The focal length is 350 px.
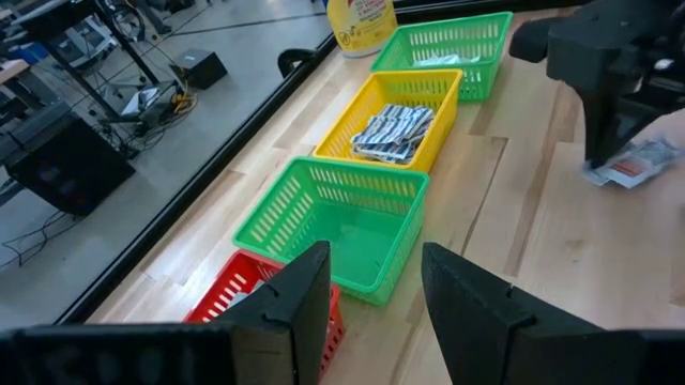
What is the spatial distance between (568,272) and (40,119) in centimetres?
302.6

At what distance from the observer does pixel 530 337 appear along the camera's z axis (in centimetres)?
5.4

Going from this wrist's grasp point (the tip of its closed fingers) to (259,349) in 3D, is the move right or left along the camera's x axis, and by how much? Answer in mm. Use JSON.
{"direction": "left", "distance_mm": 21}

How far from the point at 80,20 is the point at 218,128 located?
4.807 feet

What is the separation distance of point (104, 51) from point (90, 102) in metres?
0.581

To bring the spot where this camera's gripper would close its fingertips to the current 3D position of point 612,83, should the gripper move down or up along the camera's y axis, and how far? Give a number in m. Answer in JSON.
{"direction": "up", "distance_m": 0.086}

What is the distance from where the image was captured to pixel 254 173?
1.547 ft

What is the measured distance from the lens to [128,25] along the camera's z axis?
330.8 cm

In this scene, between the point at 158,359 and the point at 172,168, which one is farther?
the point at 172,168

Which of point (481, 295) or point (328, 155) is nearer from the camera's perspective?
point (481, 295)

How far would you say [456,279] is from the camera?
0.259 feet

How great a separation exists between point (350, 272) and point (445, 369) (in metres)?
0.112

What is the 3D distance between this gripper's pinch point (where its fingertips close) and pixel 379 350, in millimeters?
182

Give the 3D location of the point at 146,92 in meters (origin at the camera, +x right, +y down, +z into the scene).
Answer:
(-1.842, -0.954, 3.174)

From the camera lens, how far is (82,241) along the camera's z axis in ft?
7.250

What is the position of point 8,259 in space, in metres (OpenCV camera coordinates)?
(-2.315, 0.436, 2.356)

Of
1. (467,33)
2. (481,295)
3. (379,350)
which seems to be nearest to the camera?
(481,295)

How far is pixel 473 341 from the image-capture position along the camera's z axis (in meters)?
0.072

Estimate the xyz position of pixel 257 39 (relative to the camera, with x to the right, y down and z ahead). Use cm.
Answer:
(-93.3, -165.8, 364.6)

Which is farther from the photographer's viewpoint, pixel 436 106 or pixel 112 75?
pixel 112 75

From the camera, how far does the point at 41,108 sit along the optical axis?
2.422 meters

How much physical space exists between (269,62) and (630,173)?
3213 millimetres

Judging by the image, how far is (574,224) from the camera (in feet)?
0.903

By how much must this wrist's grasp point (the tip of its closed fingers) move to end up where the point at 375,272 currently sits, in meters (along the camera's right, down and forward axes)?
(0.016, 0.048, 0.196)

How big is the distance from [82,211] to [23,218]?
76.4 centimetres

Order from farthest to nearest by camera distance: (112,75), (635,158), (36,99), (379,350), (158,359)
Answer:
(112,75) → (36,99) → (635,158) → (379,350) → (158,359)

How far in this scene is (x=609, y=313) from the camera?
0.742 ft
